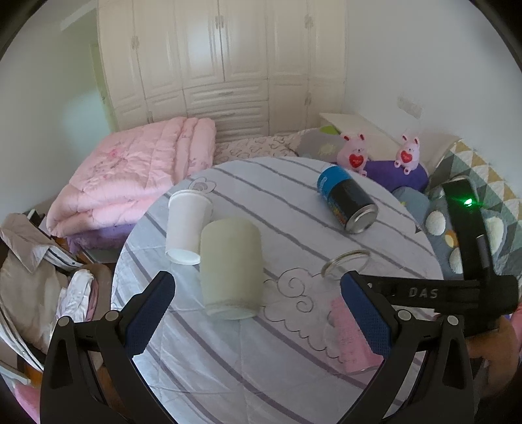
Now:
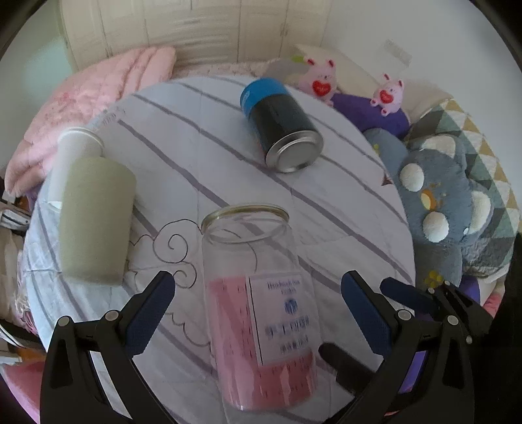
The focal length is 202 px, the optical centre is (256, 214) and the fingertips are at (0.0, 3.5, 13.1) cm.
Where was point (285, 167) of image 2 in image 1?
[357, 229]
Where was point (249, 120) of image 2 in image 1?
[329, 198]
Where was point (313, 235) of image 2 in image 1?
[382, 273]
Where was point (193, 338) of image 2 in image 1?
[315, 346]
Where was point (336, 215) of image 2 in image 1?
[392, 258]
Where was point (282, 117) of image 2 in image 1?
[354, 196]
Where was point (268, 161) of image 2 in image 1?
[348, 227]
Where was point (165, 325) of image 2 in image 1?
[293, 339]
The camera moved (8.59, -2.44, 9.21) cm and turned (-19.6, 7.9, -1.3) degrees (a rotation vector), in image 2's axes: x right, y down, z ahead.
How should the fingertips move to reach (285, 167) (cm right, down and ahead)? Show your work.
Match in image 1: (357, 229)
Lens distortion: too large to triangulate
Estimated depth ≈ 20.0 cm
Right of the camera = (x − centre x) × depth ÷ focal length = (285 − 256) × 20.0 ÷ 202 = 2.9 cm
Down from the camera = (y − centre y) × depth ÷ focal length = (167 − 214) × 20.0 ÷ 202 = -4.7 cm
Offset = (right, down, depth) − fingertips = (2.9, -4.7, 20.0) − (0.0, 3.5, 13.1) = (2.9, -8.2, 6.9) cm
Between the fingers? no
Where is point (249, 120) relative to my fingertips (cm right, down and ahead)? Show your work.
Match in image 1: (329, 198)
Lens distortion: too large to triangulate
Estimated depth ≈ 21.1 cm
Right of the camera ≈ -0.8 cm
Down from the camera ≈ -10.6 cm
Offset = (right, down, depth) − fingertips = (-0.8, -10.6, 21.1) − (0.0, 3.5, 13.1) = (-0.8, -14.1, 8.0) cm
Between the fingers? no
